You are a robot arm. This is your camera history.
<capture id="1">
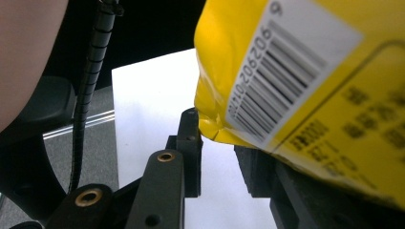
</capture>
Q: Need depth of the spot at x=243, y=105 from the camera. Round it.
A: 3 inches
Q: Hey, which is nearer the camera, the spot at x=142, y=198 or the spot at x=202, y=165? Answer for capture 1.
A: the spot at x=142, y=198
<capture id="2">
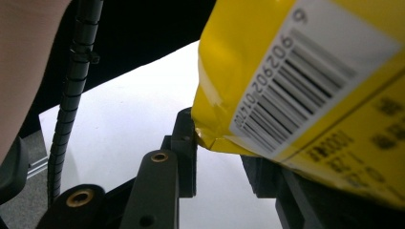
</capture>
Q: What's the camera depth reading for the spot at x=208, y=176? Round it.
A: 9 inches
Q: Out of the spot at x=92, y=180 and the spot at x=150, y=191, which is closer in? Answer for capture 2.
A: the spot at x=150, y=191
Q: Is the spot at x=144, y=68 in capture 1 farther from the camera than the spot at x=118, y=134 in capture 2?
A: yep
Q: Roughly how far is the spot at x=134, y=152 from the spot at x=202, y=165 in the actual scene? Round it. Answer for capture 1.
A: 3 inches
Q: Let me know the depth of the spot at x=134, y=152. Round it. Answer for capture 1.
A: 10 inches
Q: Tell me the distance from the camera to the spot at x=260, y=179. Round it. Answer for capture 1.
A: 3 inches
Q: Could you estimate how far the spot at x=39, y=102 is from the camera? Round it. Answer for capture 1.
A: 9 inches
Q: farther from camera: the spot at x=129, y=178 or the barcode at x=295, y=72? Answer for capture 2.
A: the spot at x=129, y=178
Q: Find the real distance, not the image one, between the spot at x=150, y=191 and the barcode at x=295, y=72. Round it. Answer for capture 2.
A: 2 inches
